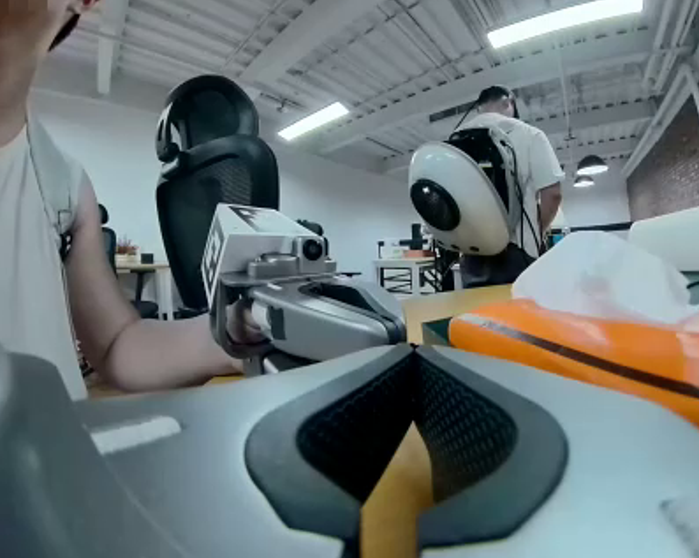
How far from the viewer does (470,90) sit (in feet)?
7.658

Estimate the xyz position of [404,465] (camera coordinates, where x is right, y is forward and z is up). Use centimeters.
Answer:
(3.0, 16.9, -12.9)

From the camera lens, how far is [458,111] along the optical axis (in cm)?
298.1

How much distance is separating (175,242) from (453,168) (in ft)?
2.647

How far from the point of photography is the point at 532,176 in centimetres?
83.2

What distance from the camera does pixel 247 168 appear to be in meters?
0.493

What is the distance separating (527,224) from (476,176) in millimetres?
339

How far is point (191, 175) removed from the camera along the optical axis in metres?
0.535

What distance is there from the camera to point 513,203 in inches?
33.01

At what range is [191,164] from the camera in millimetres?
526

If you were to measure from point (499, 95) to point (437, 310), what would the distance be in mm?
1164

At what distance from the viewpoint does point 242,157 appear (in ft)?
1.616

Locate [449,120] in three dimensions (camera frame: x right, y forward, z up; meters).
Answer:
(1.397, 3.246, 2.321)

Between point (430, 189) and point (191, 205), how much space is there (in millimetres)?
707

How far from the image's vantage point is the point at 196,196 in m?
0.541

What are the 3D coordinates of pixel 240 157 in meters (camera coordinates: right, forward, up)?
(-0.225, 0.494, 0.227)
